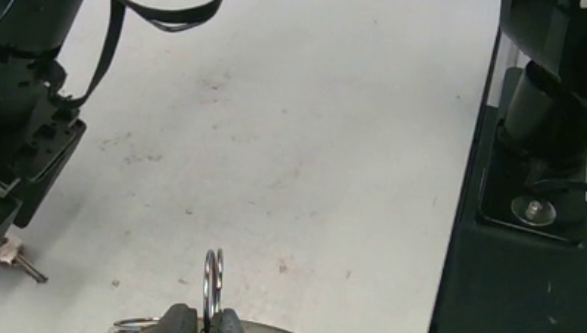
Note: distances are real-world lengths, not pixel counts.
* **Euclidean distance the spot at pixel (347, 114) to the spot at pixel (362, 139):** 1.3 inches
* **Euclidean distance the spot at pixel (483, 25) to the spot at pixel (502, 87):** 4.1 inches
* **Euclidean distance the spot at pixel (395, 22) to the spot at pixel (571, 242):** 11.9 inches
